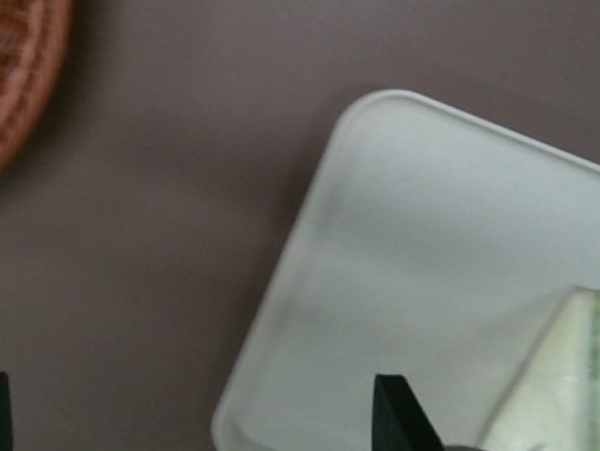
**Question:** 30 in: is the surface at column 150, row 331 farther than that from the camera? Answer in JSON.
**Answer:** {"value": false}

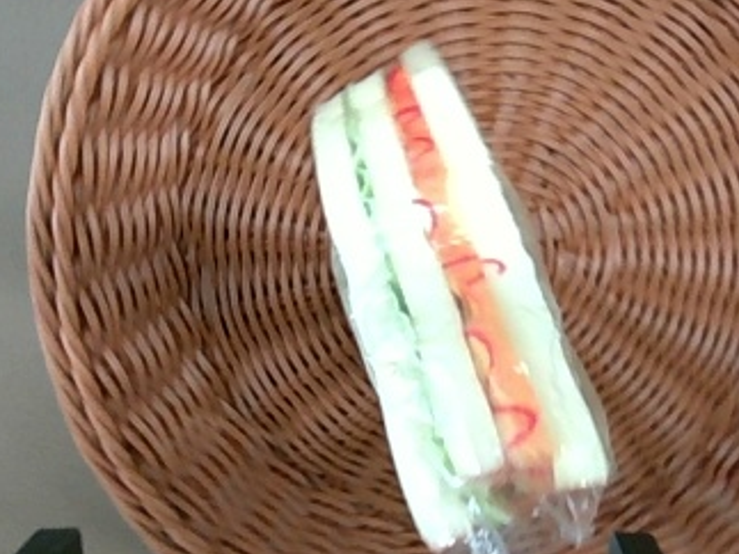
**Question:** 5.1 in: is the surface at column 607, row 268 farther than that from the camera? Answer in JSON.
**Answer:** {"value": true}

